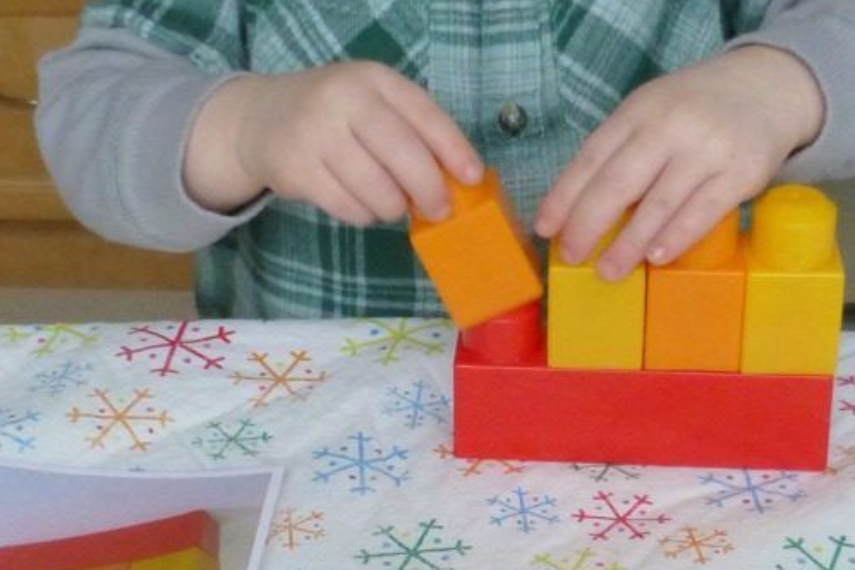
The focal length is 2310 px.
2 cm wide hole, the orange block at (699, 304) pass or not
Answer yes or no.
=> no
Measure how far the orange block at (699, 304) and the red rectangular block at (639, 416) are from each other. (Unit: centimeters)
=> Roughly 4 cm.
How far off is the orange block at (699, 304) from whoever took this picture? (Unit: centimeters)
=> I'd say 76 cm.
